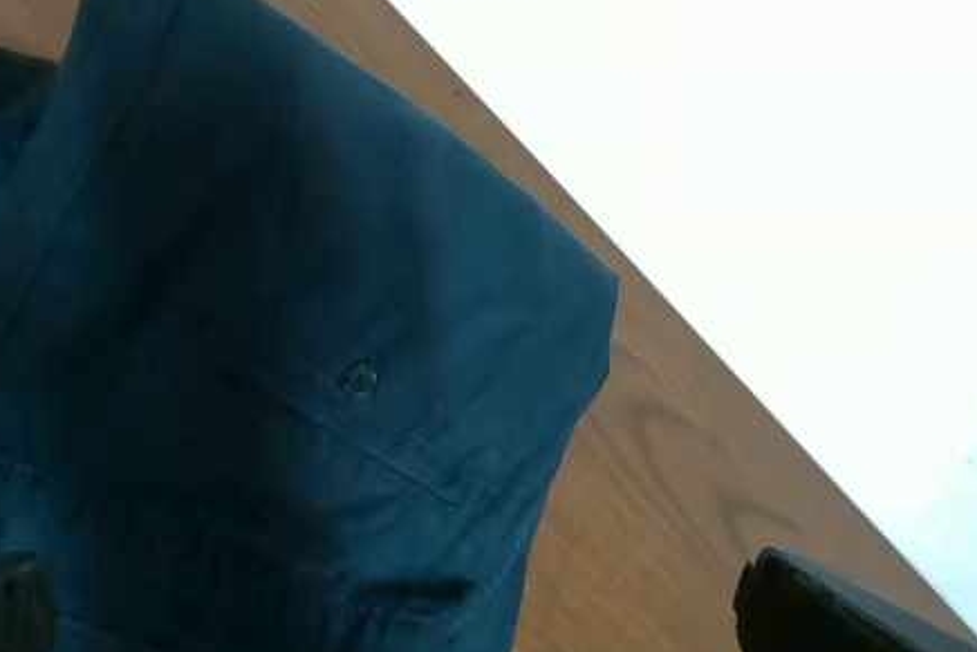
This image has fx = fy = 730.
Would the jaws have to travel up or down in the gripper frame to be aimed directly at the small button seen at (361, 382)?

Down.

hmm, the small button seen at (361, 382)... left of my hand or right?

Left.

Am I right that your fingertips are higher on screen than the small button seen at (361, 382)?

No.

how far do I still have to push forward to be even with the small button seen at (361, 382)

Roughly 173mm.

